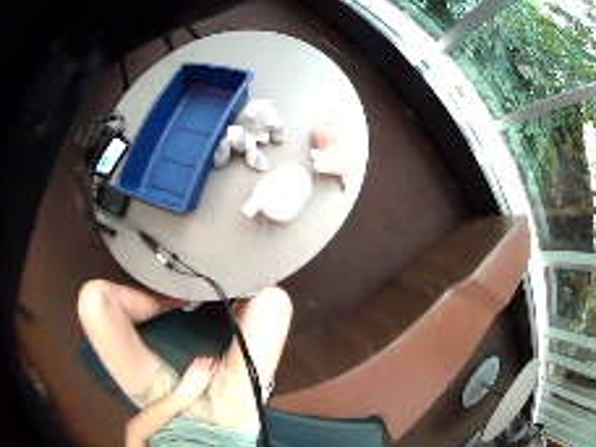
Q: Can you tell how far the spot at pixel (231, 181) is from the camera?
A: 52.4 cm
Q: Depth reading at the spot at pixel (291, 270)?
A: 51.1 cm
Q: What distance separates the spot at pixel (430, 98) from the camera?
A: 90.5 cm
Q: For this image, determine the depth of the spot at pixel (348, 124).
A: 55.8 cm
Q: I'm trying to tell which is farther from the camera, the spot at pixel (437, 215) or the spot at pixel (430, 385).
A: the spot at pixel (437, 215)
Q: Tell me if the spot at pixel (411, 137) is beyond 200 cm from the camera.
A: no
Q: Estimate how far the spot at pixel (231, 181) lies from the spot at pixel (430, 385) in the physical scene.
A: 107.0 cm
